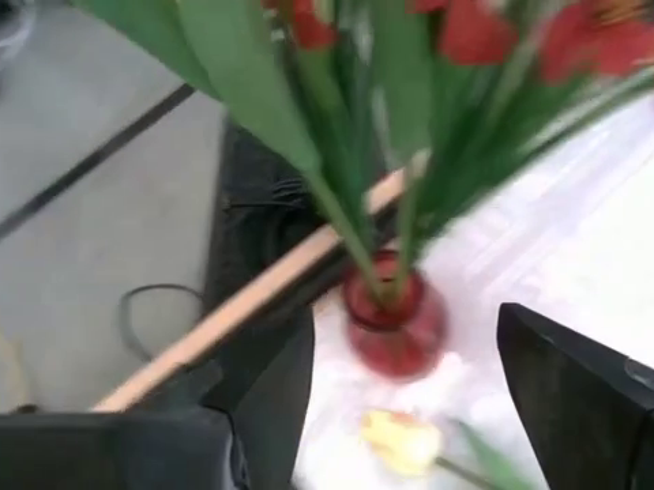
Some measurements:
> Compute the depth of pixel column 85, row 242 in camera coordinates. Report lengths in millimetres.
Estimated at 1580 mm.
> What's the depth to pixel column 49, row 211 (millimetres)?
I'd say 1684 mm.
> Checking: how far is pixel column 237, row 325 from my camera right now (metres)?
Around 0.329 m.
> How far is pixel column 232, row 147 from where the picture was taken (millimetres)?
764 mm, roughly.
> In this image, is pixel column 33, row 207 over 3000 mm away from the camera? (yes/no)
no
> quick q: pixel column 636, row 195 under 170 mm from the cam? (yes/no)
no
